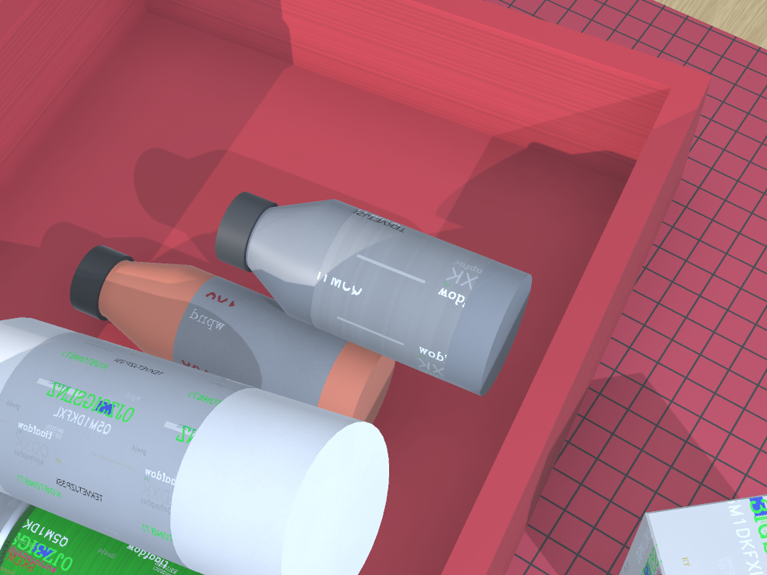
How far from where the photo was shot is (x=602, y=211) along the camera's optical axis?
57.8cm

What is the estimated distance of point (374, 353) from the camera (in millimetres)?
493

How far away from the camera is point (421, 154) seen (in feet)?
1.960

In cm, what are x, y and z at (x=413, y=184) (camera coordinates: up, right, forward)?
(4.8, 1.4, 58.8)

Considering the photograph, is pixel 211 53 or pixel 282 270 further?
pixel 211 53

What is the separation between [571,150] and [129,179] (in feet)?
0.687

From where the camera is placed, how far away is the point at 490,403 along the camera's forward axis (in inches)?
20.69

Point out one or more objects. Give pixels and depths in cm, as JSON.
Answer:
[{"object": "bottle", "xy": [229, 332], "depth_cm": 49.8}]

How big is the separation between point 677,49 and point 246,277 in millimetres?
253

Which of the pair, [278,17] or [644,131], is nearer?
[644,131]

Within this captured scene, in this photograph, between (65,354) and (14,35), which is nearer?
(65,354)

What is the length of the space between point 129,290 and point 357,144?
14.5 centimetres

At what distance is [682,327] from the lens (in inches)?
21.54

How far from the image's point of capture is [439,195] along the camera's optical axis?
584 millimetres

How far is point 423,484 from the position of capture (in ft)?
1.662

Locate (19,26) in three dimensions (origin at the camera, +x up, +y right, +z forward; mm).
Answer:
(116, -162, 553)

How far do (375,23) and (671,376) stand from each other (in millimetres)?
209

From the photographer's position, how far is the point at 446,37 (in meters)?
0.561
